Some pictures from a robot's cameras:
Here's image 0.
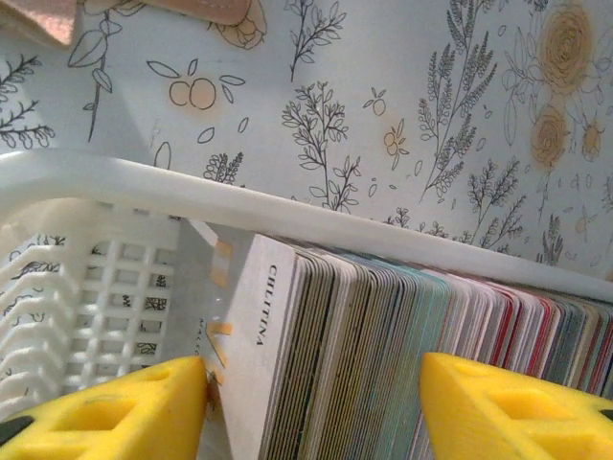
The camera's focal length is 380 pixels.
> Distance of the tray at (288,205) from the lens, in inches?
3.3 inches
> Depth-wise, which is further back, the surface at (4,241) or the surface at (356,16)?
the surface at (356,16)
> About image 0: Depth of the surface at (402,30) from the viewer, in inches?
5.3 inches
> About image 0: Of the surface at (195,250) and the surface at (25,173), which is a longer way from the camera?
the surface at (195,250)
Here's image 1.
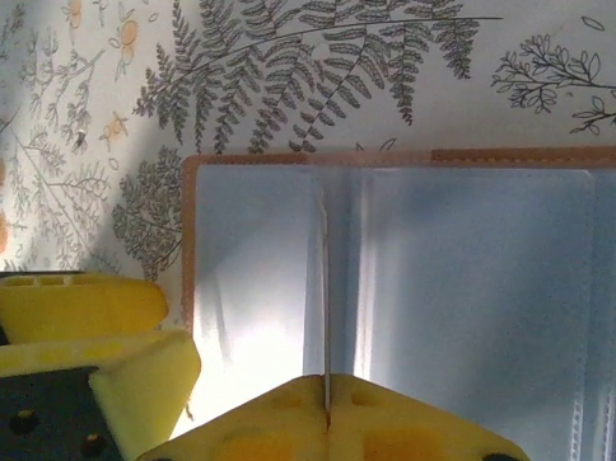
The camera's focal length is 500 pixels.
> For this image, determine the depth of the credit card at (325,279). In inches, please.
5.7 inches
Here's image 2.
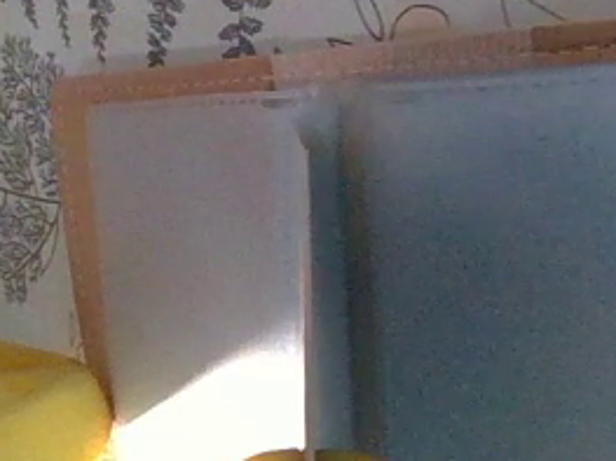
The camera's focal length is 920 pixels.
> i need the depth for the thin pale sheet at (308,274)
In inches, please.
4.9 inches
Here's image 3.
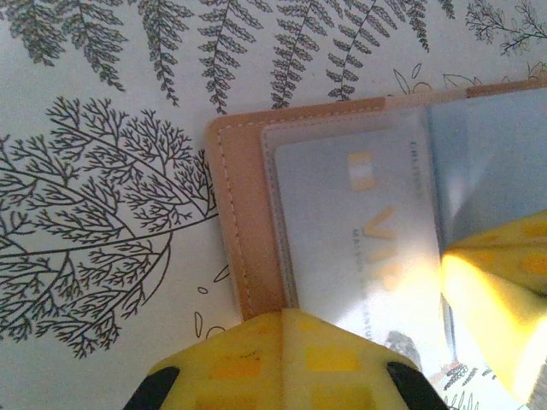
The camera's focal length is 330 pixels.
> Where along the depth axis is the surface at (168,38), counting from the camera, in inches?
3.3 inches
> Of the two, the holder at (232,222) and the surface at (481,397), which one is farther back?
the surface at (481,397)
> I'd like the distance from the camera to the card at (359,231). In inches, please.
3.9 inches
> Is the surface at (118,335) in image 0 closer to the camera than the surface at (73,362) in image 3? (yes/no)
no
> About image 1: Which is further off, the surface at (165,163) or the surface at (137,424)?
the surface at (165,163)
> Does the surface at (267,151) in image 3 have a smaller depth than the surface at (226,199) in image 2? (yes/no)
yes
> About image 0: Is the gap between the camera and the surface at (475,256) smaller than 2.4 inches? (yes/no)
no
